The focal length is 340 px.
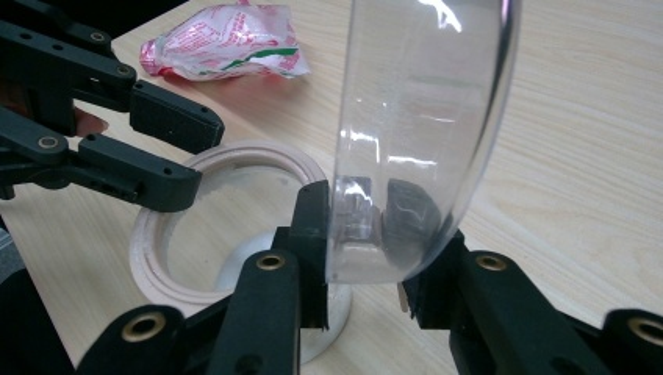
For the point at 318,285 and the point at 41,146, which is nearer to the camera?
the point at 318,285

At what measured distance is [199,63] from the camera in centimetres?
27.4

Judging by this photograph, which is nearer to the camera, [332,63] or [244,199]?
[244,199]

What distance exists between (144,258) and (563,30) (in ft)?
1.315

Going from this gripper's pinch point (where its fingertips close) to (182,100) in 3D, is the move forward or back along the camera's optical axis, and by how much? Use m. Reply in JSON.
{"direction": "forward", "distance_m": 0.036}

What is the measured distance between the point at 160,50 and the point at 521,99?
337mm

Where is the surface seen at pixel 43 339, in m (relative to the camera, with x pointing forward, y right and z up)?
(0.303, -0.259, -0.137)

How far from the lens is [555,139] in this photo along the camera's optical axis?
0.813 feet

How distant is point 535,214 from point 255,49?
0.239 meters

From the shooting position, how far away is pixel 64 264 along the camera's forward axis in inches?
9.36

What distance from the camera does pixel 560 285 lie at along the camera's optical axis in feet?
0.610

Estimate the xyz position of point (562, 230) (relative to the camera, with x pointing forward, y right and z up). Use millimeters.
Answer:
(205, 140, -26)

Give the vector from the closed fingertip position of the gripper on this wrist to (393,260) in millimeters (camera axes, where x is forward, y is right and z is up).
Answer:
(-42, 4, -9)

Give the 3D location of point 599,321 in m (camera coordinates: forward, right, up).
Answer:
(0.173, 0.138, -0.069)

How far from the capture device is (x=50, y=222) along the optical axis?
264 millimetres

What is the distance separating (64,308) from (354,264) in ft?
0.776

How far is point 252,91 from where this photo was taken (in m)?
0.333

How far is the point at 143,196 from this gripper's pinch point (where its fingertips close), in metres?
0.080

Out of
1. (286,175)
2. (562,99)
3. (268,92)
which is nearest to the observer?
(286,175)

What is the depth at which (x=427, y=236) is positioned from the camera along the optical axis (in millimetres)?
67

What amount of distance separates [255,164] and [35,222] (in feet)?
0.762

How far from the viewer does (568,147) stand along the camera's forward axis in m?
0.242

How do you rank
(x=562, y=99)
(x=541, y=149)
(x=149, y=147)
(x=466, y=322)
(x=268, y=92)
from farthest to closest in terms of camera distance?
(x=268, y=92) > (x=149, y=147) > (x=562, y=99) > (x=541, y=149) > (x=466, y=322)

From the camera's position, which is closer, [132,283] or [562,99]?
[132,283]

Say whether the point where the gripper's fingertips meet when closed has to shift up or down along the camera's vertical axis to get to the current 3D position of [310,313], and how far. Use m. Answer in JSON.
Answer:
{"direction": "down", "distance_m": 0.021}

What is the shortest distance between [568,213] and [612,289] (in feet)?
0.161

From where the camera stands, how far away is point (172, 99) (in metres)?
0.147
